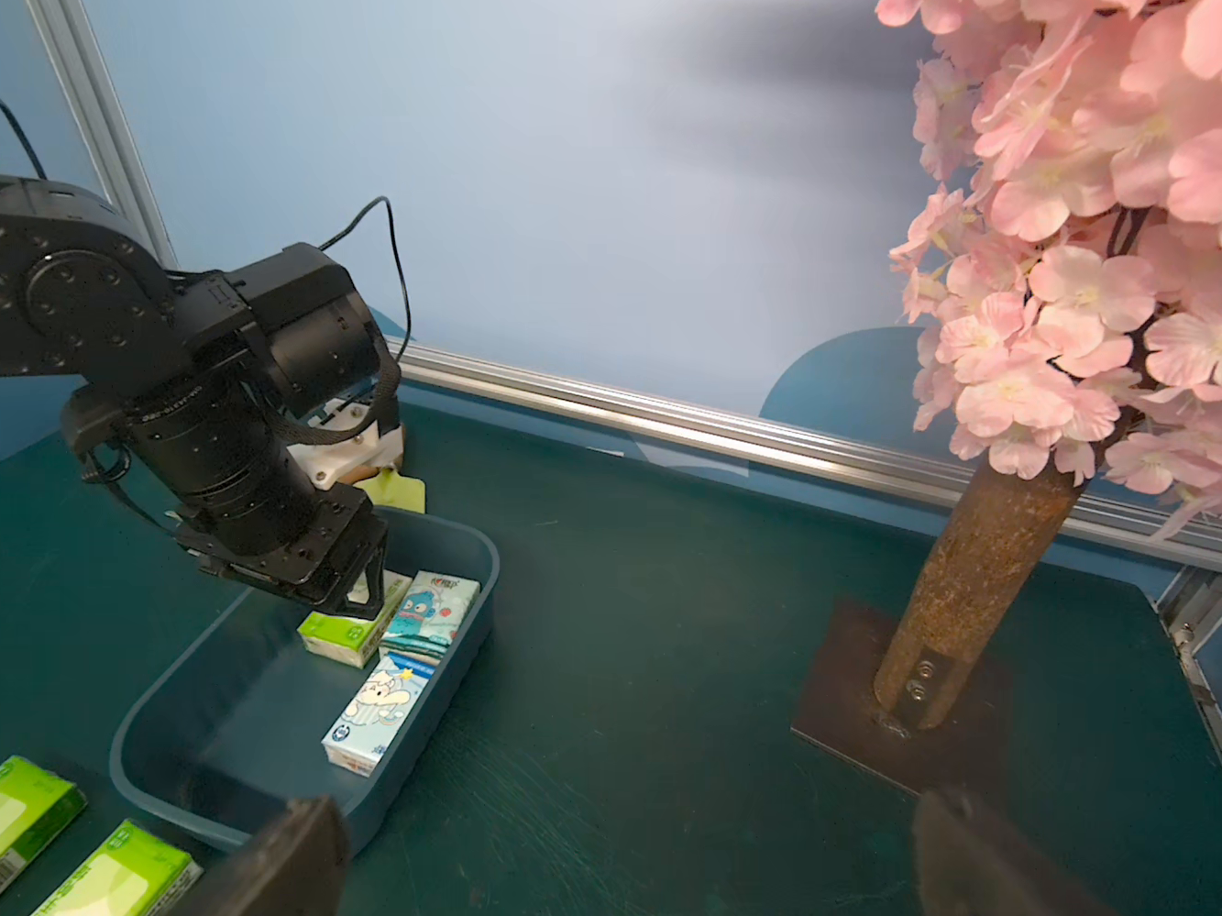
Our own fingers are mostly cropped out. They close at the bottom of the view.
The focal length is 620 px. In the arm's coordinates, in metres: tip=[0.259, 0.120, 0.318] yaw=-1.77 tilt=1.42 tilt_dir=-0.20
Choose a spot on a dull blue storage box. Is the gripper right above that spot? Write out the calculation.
Dull blue storage box: pixel (216, 751)
Going straight down, the gripper lands: below the picture
Error right in the picture ≈ -0.265 m
Error up in the picture ≈ 0.197 m
Picture right, in the arm's axes = (cos(yaw), sin(yaw)) = (cos(-1.77), sin(-1.77)) = (-0.198, -0.980)
Picture up, in the arm's axes = (-sin(yaw), cos(yaw)) = (0.980, -0.198)
Move = error right × picture right + error up × picture up = -0.265 × (-0.198, -0.980) + 0.197 × (0.980, -0.198) = (0.246, 0.221) m
New position = tip + move = (0.259, 0.120) + (0.246, 0.221) = (0.505, 0.341) m
Length of the move = √(0.246² + 0.221²) = 0.331 m
Lined up (within 0.02 m)? 0.331 ≥ 0.02, so no
